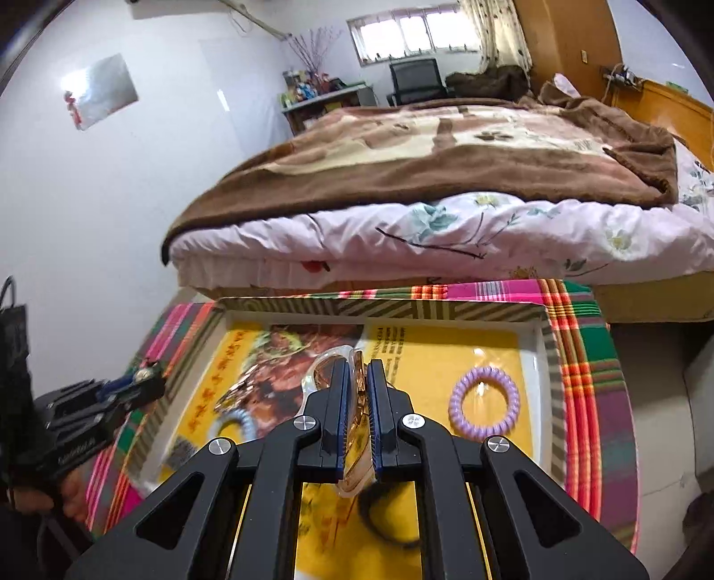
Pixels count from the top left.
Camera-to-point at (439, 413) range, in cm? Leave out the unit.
17.1

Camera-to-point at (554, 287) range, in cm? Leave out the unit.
21.4

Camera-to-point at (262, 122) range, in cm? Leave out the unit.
179.4

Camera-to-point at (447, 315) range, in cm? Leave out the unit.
20.7

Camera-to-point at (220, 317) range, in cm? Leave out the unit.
29.0

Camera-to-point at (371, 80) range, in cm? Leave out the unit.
194.1

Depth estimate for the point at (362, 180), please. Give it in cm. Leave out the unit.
60.7

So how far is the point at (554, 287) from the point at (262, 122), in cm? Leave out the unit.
232.1

